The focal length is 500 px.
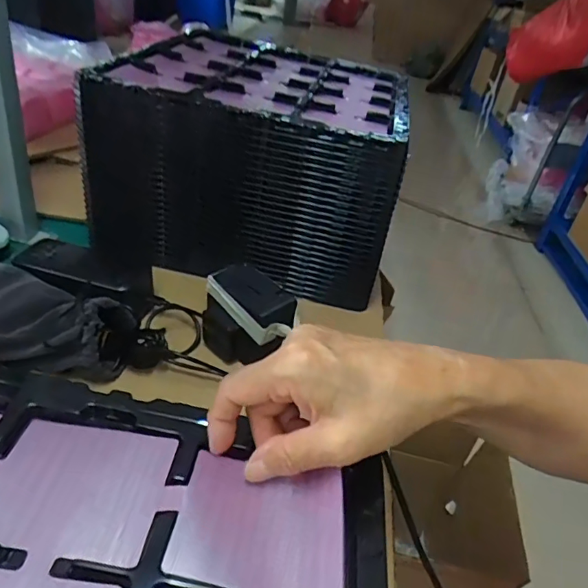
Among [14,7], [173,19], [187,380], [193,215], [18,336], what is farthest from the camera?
[173,19]

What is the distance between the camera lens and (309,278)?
1.847 feet

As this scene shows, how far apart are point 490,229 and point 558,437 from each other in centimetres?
223.3

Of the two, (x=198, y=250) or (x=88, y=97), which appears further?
(x=198, y=250)

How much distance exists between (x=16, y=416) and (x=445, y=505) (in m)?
0.778

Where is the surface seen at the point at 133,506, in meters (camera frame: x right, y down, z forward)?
(-0.085, 0.112, 0.264)

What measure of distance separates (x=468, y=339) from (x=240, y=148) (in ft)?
5.988

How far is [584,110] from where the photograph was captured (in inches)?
85.23

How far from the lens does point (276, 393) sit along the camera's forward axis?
266 millimetres

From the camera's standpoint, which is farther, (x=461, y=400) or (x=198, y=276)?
(x=198, y=276)

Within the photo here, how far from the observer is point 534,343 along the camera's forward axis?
2092 mm

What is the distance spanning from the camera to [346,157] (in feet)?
1.544

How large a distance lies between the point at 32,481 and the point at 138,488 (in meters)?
0.058

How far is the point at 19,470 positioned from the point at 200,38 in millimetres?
649

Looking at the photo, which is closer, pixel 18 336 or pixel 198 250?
pixel 18 336

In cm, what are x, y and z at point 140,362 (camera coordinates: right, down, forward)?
(-13.9, 6.2, 45.3)

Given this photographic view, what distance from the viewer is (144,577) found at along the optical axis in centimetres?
23.6

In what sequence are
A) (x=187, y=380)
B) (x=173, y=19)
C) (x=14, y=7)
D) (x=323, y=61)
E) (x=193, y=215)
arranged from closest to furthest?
1. (x=187, y=380)
2. (x=193, y=215)
3. (x=323, y=61)
4. (x=14, y=7)
5. (x=173, y=19)

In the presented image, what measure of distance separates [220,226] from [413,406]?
0.342 m

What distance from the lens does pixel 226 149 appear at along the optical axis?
1.616 feet

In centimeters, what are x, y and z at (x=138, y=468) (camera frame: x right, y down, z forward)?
(-8.7, 9.8, 28.1)

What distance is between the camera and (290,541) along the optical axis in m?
0.259

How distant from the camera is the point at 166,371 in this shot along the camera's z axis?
455mm
